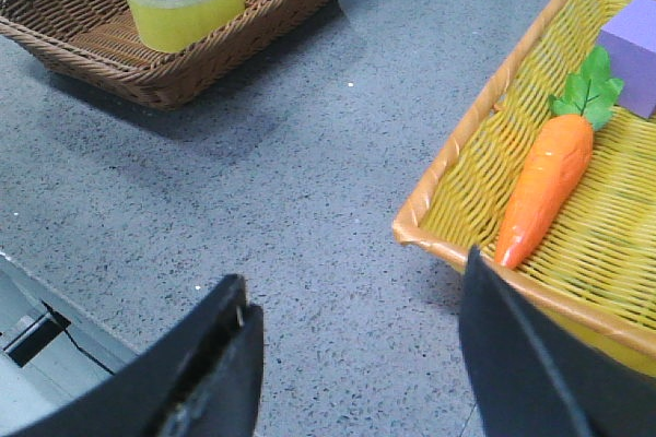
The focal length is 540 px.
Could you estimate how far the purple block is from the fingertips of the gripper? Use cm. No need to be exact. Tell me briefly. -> About 37 cm.
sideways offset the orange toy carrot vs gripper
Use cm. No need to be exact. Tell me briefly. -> 12 cm to the right, approximately.
